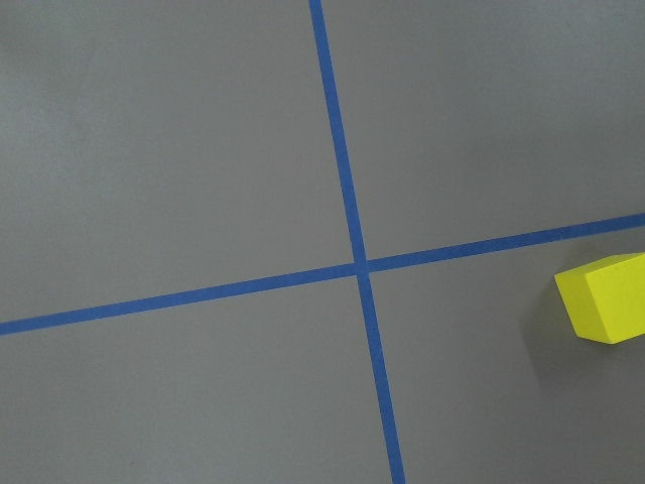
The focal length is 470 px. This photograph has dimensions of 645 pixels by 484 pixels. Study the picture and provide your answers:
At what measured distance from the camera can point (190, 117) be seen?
0.392m

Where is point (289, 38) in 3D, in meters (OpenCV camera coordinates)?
(-0.027, -0.172, 0.393)

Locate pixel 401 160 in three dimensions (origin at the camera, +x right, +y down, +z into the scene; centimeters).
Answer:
(6.5, -6.8, 38.2)

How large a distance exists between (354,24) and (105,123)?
0.739ft

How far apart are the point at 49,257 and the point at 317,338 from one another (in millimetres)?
233

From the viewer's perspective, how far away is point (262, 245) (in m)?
0.382

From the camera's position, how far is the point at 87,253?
15.27 inches

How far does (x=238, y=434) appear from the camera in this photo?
1.224ft

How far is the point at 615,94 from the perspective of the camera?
1.237ft

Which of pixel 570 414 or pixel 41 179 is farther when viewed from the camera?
pixel 41 179

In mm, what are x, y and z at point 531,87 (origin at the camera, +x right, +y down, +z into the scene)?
(170, -128, 381)

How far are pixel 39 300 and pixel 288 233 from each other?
0.215 m

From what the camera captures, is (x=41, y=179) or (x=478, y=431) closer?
(x=478, y=431)

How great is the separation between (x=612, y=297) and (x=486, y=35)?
22.8cm

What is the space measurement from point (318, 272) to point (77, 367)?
0.213 meters

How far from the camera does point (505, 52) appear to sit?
38.4 centimetres

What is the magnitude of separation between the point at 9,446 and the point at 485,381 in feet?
1.277

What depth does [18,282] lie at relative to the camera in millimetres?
389

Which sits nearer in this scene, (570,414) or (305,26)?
(570,414)

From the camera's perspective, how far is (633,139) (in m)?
0.374

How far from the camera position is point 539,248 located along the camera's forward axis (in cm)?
37.2
